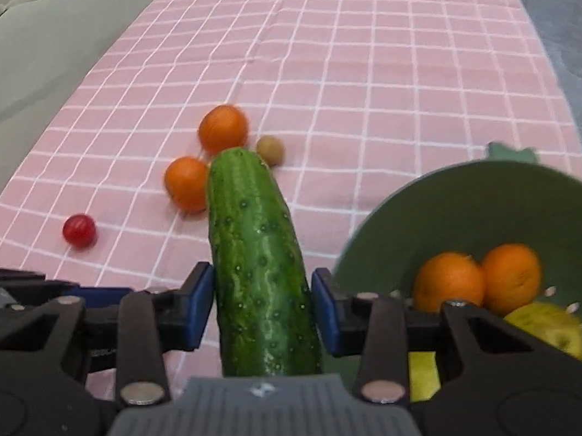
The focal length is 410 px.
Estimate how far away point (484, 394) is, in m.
0.05
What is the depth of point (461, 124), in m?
0.34
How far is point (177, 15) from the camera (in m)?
0.58
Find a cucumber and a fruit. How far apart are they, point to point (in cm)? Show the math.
Cucumber: pixel (262, 292), depth ≈ 12.4 cm
Fruit: pixel (450, 274), depth ≈ 20.8 cm
Gap in the image plane ≈ 10.6 cm
Depth gap = 20.8 - 12.4 = 8.4 cm
Straight-line distance = sqrt(gap in the image plane^2 + depth gap^2) = sqrt(10.6^2 + 8.4^2) = 13.5 cm
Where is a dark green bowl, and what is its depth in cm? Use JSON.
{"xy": [468, 207], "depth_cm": 21.9}
